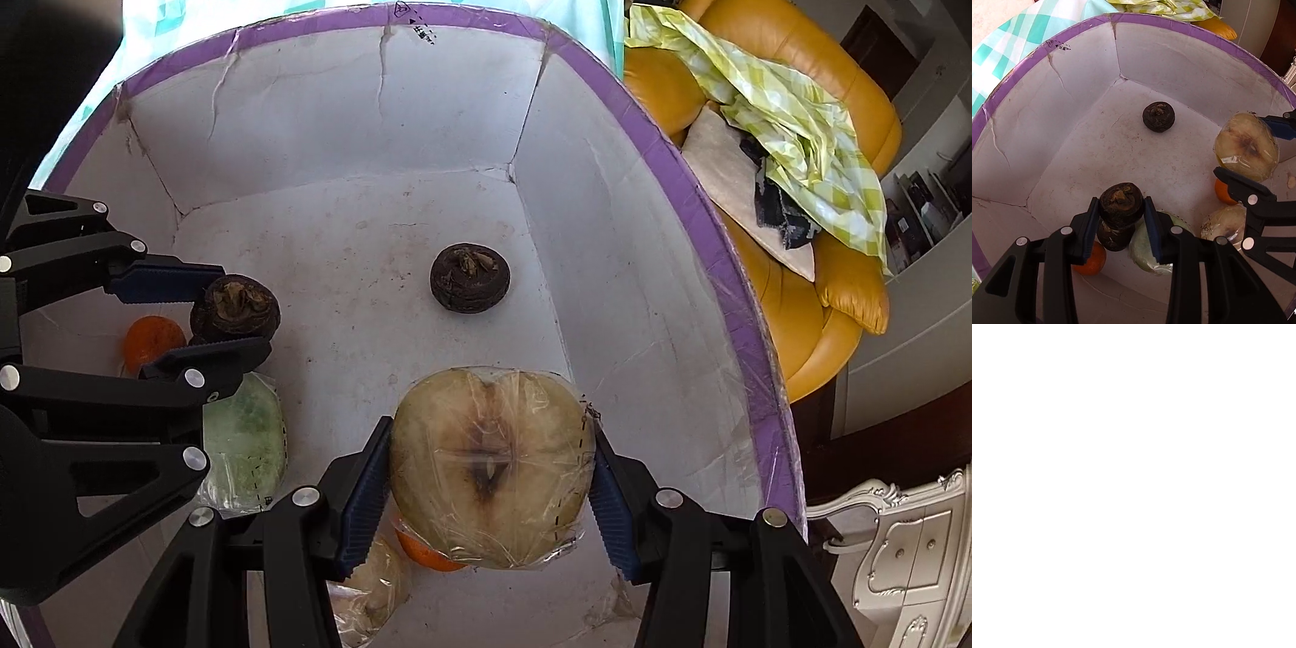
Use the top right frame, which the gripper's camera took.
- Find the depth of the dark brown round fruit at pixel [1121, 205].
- ~106 millimetres
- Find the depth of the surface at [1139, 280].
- ~130 millimetres
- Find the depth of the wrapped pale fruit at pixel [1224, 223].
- ~120 millimetres
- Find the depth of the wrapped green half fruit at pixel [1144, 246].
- ~111 millimetres
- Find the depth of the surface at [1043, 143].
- ~150 millimetres
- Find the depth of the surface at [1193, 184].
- ~165 millimetres
